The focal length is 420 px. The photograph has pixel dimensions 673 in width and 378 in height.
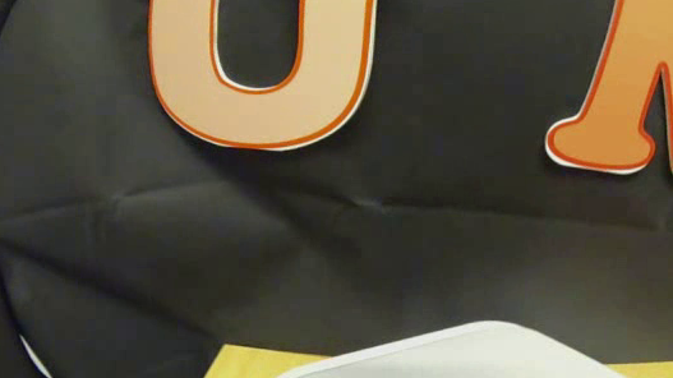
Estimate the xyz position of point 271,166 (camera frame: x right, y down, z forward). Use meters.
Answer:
(-0.073, -0.030, 0.453)

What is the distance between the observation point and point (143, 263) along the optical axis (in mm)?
547

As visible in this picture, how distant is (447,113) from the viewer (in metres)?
0.38

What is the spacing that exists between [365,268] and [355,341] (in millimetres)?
169

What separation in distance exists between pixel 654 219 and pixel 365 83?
0.36 metres

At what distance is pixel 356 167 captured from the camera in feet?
1.40

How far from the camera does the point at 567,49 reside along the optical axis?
12.74 inches

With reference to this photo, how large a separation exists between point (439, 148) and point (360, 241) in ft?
0.51

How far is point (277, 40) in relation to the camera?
1.284ft

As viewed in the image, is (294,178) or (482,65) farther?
(294,178)

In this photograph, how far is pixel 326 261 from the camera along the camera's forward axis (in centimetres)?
50.4

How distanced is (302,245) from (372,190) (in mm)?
130

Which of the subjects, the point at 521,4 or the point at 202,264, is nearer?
the point at 521,4

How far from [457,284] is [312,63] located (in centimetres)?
33.3

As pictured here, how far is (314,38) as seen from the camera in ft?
1.23

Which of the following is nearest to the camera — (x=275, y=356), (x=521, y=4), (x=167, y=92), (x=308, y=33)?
(x=521, y=4)

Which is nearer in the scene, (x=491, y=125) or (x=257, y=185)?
(x=491, y=125)

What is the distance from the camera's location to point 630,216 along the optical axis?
374mm

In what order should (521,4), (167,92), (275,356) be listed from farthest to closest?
(275,356) → (167,92) → (521,4)

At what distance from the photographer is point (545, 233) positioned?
409 mm

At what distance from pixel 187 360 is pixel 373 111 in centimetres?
59.7

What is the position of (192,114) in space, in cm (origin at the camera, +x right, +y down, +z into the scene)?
(-16.6, -10.0, 43.8)

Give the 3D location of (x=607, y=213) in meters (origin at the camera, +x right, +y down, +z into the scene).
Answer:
(0.294, 0.020, 0.381)
